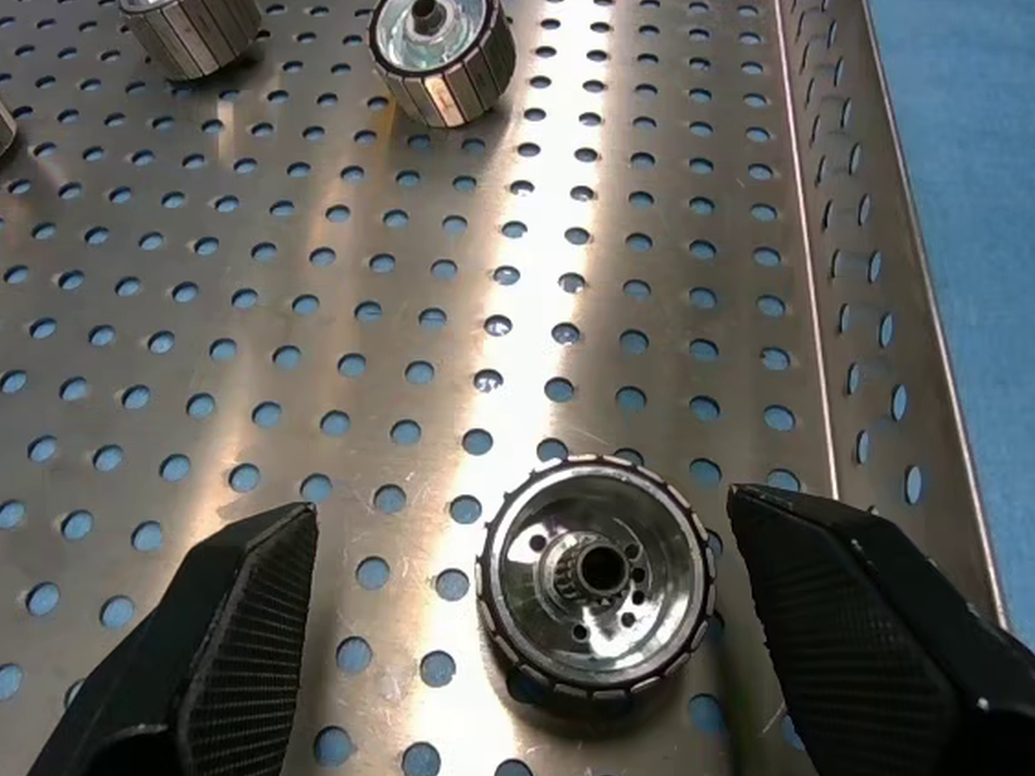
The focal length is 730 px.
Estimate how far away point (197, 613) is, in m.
0.07
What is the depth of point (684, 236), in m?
0.17
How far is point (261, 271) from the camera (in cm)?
16.9
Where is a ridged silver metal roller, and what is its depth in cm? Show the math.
Location: (440, 35)
Opposite edges: (382, 76), (502, 16)
Span in pixels = sqrt((502 - 382)^2 + (76 - 16)^2) = 134 px
Real span: about 3.4 cm
Distance from the camera = focal length * real span / span in pixels = 730 * 3.4 / 134 = 18.5 cm
